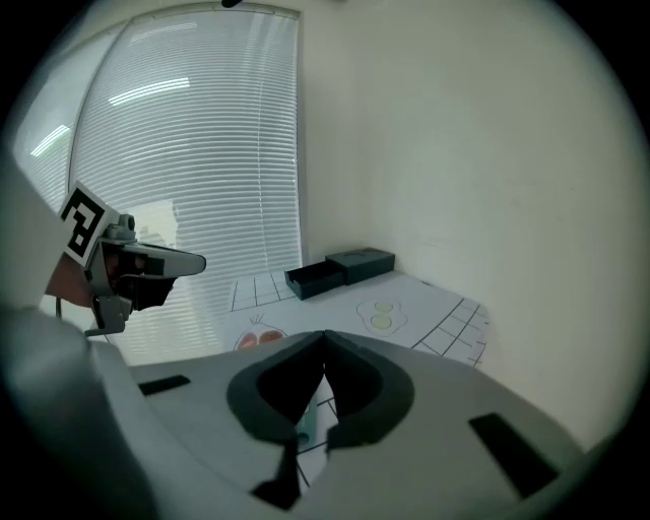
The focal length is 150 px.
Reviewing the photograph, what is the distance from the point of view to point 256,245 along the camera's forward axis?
1.934 feet

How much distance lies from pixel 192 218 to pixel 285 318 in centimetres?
49.8

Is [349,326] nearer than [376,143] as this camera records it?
Yes

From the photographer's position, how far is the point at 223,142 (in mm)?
430

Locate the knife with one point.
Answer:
[306, 418]

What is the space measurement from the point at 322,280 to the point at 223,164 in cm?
55.6

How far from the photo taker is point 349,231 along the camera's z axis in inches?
28.78

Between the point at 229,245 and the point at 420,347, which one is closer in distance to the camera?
the point at 420,347

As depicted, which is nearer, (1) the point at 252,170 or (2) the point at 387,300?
(2) the point at 387,300

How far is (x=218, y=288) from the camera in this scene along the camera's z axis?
1.804 feet

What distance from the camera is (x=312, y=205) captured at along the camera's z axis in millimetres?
618

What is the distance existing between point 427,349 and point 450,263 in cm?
28.5

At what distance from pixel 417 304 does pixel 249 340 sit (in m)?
0.407

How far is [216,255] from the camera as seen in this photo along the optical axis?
0.523 meters

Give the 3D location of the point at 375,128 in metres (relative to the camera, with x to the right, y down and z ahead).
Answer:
(0.205, -0.539, 0.507)

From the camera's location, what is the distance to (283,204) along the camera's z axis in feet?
1.970

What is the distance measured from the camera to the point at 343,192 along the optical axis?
2.191 feet

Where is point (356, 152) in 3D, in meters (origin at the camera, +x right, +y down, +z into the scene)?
(0.147, -0.498, 0.633)
